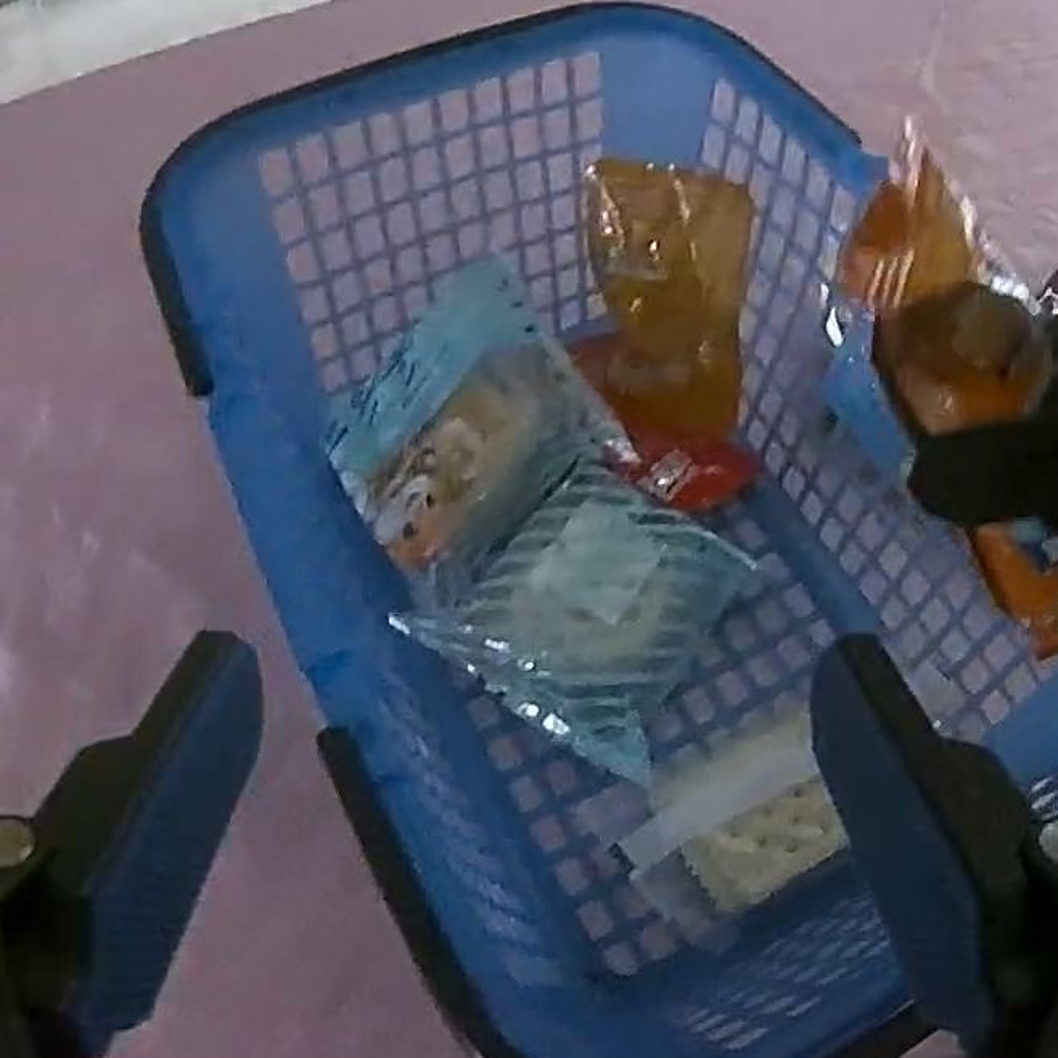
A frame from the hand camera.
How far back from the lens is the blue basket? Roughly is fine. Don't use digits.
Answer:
Twenty-seven centimetres
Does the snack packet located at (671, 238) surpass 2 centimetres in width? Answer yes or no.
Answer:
Yes
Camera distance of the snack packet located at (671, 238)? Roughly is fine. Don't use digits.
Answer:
Twenty-nine centimetres
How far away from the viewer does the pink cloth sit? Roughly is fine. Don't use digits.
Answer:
Thirty-two centimetres
